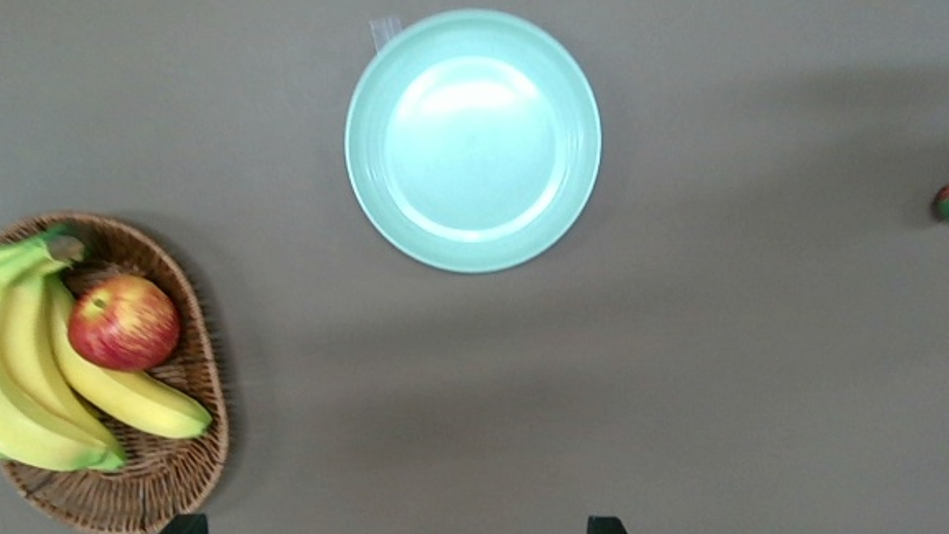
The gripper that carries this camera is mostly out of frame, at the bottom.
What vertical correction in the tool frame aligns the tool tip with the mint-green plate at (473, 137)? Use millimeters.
up by 152 mm
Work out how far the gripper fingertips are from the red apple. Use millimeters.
379 mm
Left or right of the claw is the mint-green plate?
right
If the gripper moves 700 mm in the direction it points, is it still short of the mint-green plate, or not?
no
